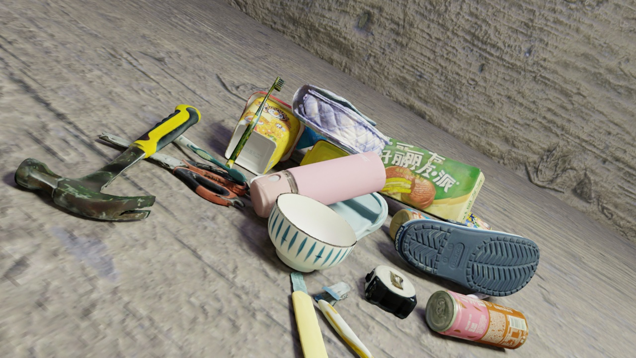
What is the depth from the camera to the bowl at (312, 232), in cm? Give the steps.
Opposite edges: (268, 233), (354, 233)
True span across the line of sight ~ 11.2 cm
Apparent span = 354 - 268 = 86 px
Focal length ~ 460 px
Distance = focal length * true span / apparent span = 460 * 11.2 / 86 = 59.9 cm
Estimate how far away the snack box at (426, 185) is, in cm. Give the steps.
Opposite edges: (380, 154), (480, 189)
True span across the line of sight ~ 21.2 cm
Apparent span = sqrt((480 - 380)**2 + (189 - 154)**2) = 106 px
Distance = focal length * true span / apparent span = 460 * 21.2 / 106 = 92.0 cm
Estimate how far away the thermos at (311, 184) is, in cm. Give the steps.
Opposite edges: (250, 199), (385, 170)
True span across the line of sight ~ 20.6 cm
Apparent span = sqrt((385 - 250)**2 + (199 - 170)**2) = 138 px
Distance = focal length * true span / apparent span = 460 * 20.6 / 138 = 68.7 cm
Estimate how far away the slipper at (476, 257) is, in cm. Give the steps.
Opposite edges: (394, 243), (535, 271)
True span across the line of sight ~ 24.2 cm
Apparent span = sqrt((535 - 394)**2 + (271 - 243)**2) = 144 px
Distance = focal length * true span / apparent span = 460 * 24.2 / 144 = 77.3 cm
